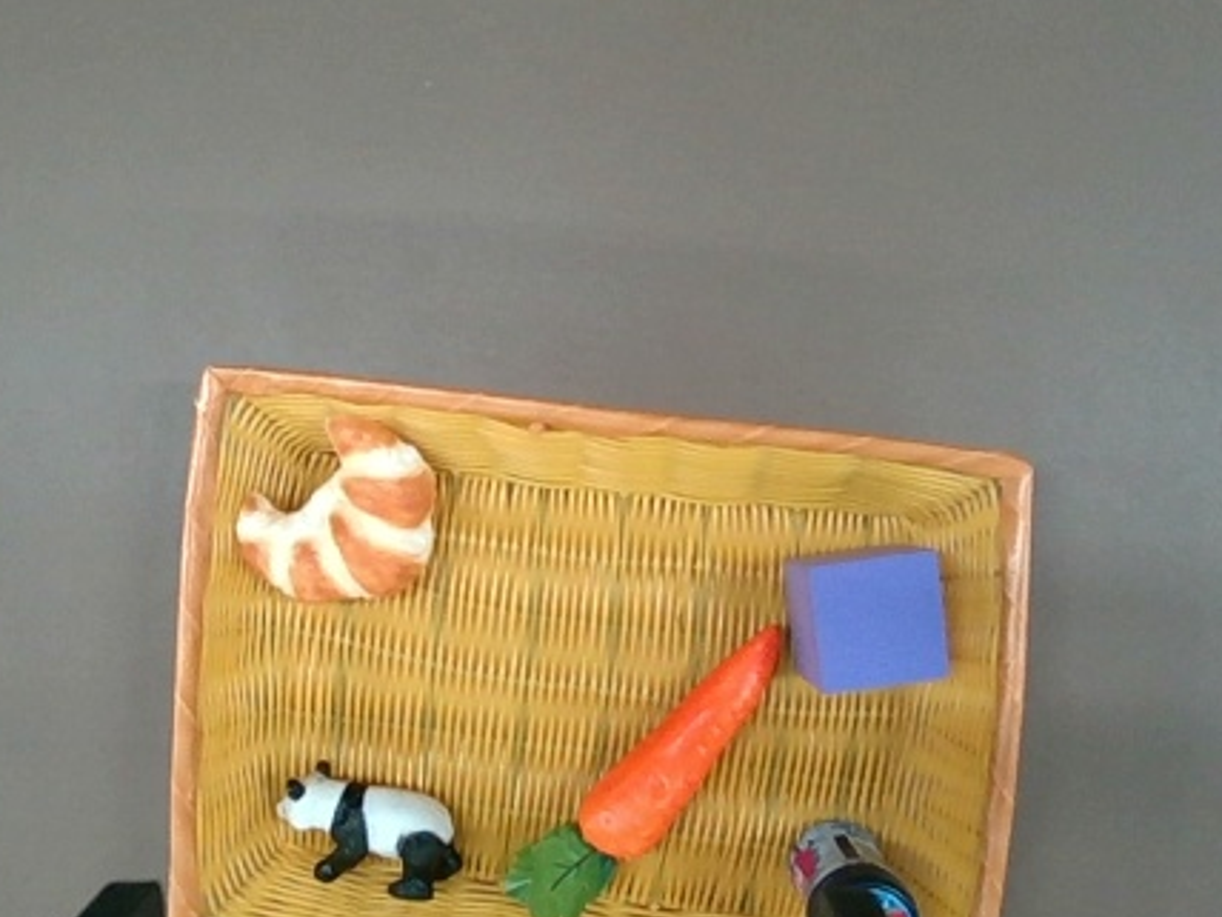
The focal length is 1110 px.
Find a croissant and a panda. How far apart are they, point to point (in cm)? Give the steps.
Croissant: at (358, 544), depth ~ 53.3 cm
Panda: at (401, 824), depth ~ 55.3 cm
Offset in the image plane ~ 14.1 cm
Depth offset = 55.3 - 53.3 = 2.0 cm
Total distance = sqrt(offset in the image plane**2 + depth offset**2) = sqrt(14.1**2 + 2.0**2) = 14.2 cm
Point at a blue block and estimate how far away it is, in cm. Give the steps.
Pixel: (866, 609)
Opposite edges: (859, 553), (874, 687)
Span in pixels = sqrt((874 - 859)**2 + (687 - 553)**2) = 135 px
True span ~ 6.2 cm
Depth = focal length * true span / span in pixels = 1110 * 6.2 / 135 = 51.0 cm
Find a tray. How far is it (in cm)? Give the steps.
Pixel: (612, 544)
Opposite edges: (177, 659), (1014, 754)
Span in pixels = sqrt((1014 - 177)**2 + (754 - 659)**2) = 842 px
True span ~ 39.6 cm
Depth = focal length * true span / span in pixels = 1110 * 39.6 / 842 = 52.2 cm
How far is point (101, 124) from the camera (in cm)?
58.4
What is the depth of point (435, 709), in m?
0.58
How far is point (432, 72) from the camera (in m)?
0.58
